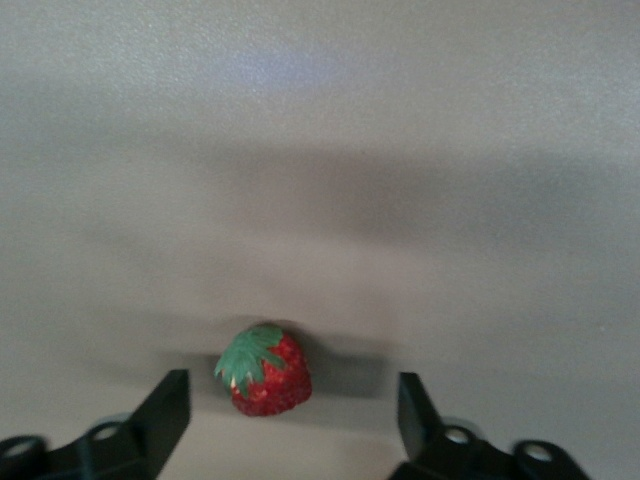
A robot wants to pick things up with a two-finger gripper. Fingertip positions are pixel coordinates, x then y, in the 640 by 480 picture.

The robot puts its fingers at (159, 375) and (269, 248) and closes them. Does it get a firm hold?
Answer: No

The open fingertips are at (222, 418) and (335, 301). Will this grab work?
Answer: Yes

